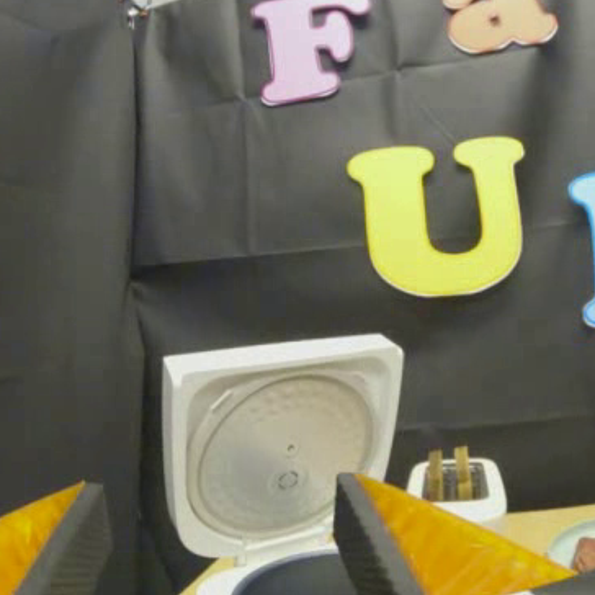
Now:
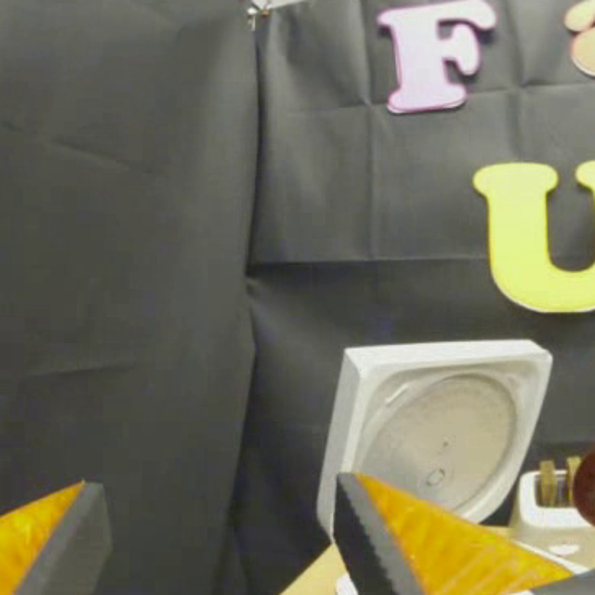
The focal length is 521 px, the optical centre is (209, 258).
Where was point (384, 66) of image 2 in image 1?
[258, 59]
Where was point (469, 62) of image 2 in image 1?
[343, 49]
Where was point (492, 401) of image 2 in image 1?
[338, 400]
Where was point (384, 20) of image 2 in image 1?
[258, 12]
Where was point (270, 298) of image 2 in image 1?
[156, 300]
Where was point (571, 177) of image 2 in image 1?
[449, 158]
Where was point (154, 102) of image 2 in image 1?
[21, 114]
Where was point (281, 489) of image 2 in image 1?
hidden
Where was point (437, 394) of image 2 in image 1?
[269, 398]
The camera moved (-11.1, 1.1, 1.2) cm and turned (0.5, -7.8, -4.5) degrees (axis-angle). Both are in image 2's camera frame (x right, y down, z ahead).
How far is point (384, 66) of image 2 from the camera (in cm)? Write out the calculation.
Match in image 1: (258, 59)
Lens distortion: too large to triangulate
Depth ≈ 116.2 cm
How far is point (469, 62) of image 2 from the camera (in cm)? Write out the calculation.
Match in image 1: (343, 49)
Lens distortion: too large to triangulate
Depth ≈ 102.0 cm
